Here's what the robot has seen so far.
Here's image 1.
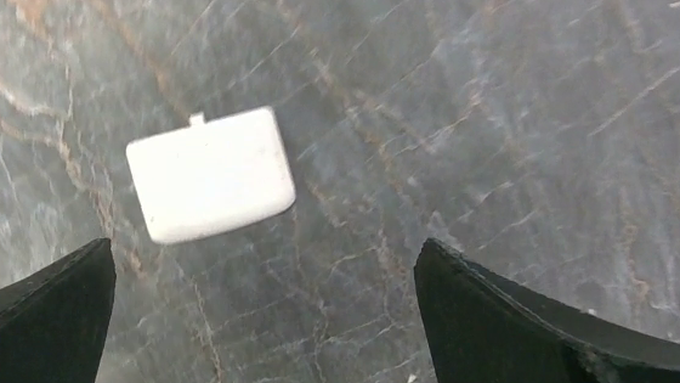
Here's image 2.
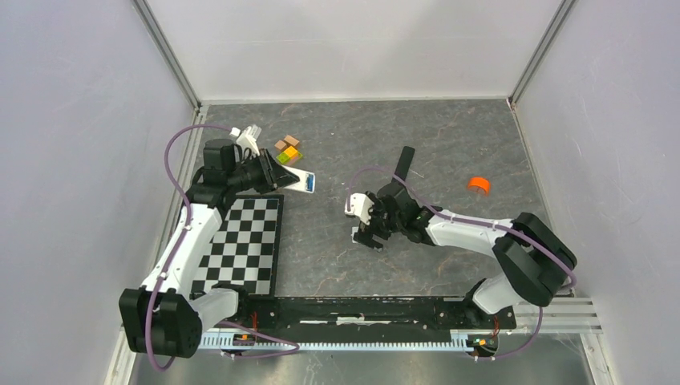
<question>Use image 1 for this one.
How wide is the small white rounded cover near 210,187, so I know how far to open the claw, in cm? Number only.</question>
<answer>4.9</answer>
